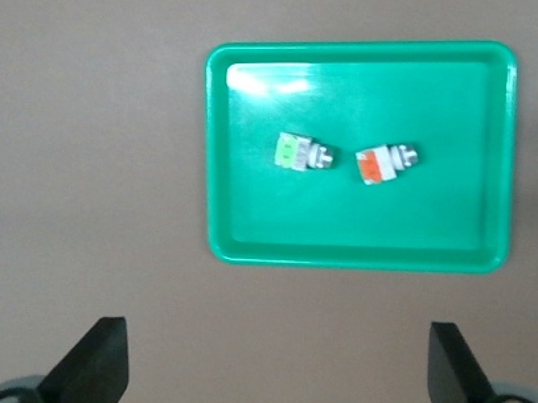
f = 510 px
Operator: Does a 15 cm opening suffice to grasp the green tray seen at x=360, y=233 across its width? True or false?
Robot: false
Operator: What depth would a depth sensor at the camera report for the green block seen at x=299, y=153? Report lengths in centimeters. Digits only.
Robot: 57.0
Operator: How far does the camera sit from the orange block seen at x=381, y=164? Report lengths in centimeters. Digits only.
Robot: 56.0
